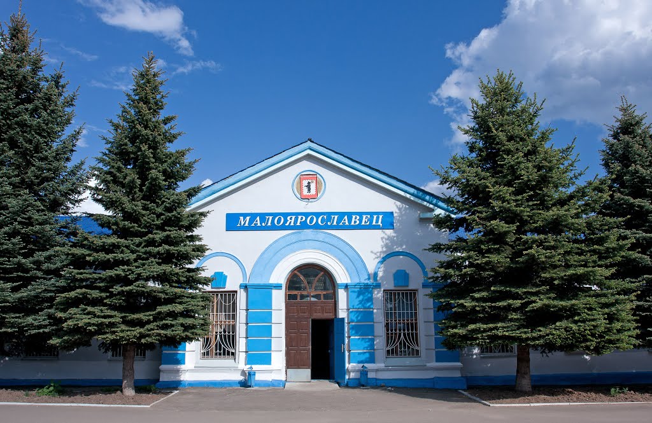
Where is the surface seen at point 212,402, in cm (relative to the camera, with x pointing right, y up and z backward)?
(-286, -485, -1186)

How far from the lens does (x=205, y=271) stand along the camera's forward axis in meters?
14.8

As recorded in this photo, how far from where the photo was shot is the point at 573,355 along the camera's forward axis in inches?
583

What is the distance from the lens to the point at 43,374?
48.2 ft

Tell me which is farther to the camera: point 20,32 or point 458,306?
point 20,32

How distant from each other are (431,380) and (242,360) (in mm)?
5708

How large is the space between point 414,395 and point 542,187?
6437 millimetres

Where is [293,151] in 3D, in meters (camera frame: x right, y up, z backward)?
(-1.07, 1.97, -15.25)

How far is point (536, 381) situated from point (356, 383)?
5696 millimetres

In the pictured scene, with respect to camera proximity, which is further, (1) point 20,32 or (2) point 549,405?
(1) point 20,32

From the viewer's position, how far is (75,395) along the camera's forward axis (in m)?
12.1

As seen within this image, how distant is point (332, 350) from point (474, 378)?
176 inches

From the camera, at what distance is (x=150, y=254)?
11711mm

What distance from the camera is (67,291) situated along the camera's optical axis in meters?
12.0

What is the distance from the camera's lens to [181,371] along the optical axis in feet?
46.2

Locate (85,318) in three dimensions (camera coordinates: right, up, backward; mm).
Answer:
(-5517, -2470, -10766)

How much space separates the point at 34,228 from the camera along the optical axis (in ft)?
40.5

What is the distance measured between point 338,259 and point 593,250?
7034mm

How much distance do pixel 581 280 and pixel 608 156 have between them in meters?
4.58

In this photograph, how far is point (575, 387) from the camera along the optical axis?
14.0 m

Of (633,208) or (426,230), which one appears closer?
(633,208)
